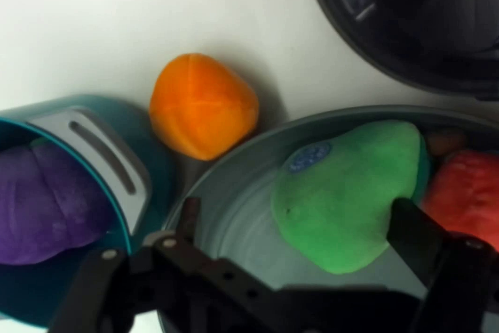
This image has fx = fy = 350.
Which side of the frame should the arm head for if it wants to avoid the purple plush near [32, 205]: right or left? Answer in JSON.
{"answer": "right"}
Viewing this image upside down (turned, not mirrored), which side of the purple plush near [32, 205] is the green pear plush near [347, 191] on, right or left? Answer in JSON.
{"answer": "left"}
Pushing the orange plush near [201, 106] away from the green pear plush near [347, 191]: right or left, camera view? Answer in JSON.
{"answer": "left"}
Were the photo reflected across its vertical midline, where would the red plush near [483, 200] end up, left or right? Answer in JSON.
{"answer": "left"}
If the screen darkens row by row starting at the bottom, which of the red plush near [483, 200] or the orange plush near [201, 106] goes dark first? Answer in JSON.
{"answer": "the red plush"}
